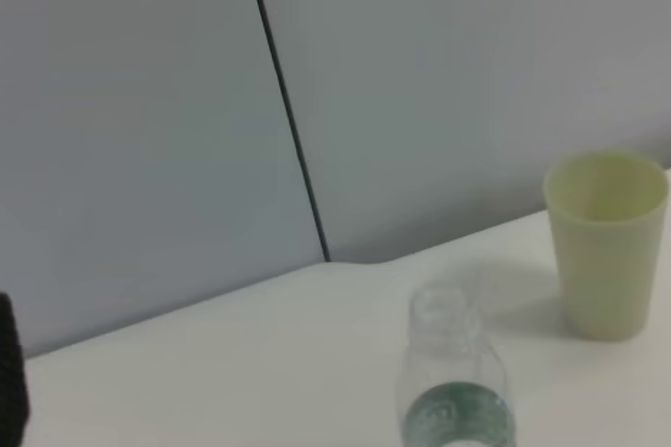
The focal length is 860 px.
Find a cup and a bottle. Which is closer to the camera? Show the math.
Cup: pixel (604, 195), depth ≈ 50.8 cm
Bottle: pixel (452, 388), depth ≈ 37.4 cm
Depths: 37.4 < 50.8
Answer: bottle
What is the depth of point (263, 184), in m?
0.596
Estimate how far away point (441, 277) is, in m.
0.580
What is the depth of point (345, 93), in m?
0.575
